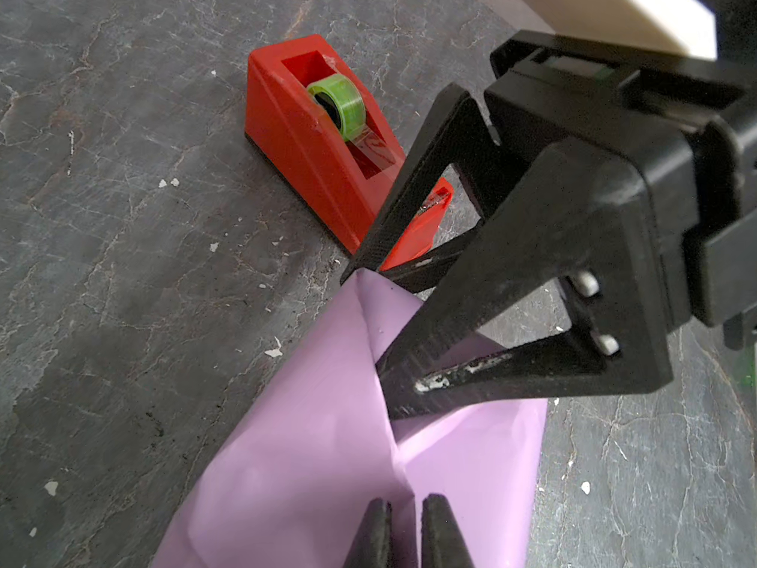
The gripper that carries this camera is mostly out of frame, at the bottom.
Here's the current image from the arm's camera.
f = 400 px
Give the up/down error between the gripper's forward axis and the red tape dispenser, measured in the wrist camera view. Up by 6.7 cm.
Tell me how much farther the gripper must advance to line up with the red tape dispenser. 20.2 cm.
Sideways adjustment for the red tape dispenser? Left by 5.3 cm.
